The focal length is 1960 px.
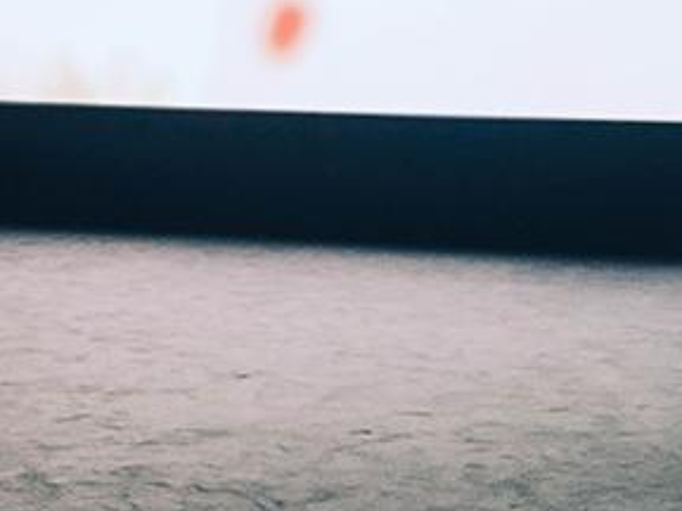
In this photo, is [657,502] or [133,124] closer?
[657,502]

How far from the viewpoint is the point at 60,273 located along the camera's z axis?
19.8 ft

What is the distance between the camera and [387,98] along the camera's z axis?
6.56 m

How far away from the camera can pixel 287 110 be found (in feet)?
22.0

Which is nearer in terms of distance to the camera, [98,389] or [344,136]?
[98,389]

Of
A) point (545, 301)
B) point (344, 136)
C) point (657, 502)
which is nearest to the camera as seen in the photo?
point (657, 502)

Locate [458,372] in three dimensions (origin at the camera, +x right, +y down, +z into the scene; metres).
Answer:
(0.28, 0.28, 4.67)

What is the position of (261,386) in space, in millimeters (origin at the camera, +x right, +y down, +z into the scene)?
(-183, 302, 4519)

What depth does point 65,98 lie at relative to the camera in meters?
6.97

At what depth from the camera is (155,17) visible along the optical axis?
678 cm

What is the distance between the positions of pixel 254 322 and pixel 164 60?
1.79m

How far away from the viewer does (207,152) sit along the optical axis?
6.83 m

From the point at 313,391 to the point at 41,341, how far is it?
2.87ft

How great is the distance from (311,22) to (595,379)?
7.86ft

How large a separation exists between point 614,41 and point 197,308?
1.71 meters

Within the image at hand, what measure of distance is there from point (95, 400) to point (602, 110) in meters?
2.52

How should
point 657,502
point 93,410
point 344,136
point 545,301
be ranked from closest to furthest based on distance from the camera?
point 657,502 → point 93,410 → point 545,301 → point 344,136

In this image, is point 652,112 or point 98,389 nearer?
point 98,389

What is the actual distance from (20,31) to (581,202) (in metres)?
2.11

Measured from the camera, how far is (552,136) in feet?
21.0

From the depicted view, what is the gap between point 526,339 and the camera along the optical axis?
5047mm

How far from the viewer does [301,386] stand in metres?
4.52

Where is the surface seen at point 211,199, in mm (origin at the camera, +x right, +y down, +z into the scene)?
(-453, -195, 6859)
